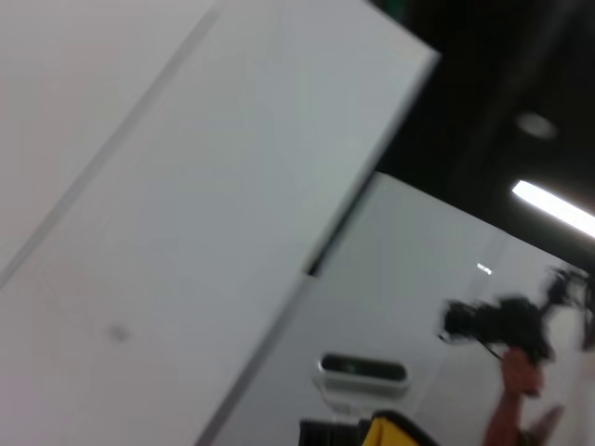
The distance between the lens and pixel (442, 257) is 1.62 m.
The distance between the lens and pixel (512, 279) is 1.61 m.
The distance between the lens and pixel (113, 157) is 0.89 m.
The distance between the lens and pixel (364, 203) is 1.67 m.
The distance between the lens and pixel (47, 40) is 0.66 m.
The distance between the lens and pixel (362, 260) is 1.60 m.
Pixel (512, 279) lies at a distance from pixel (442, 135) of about 1.41 m.
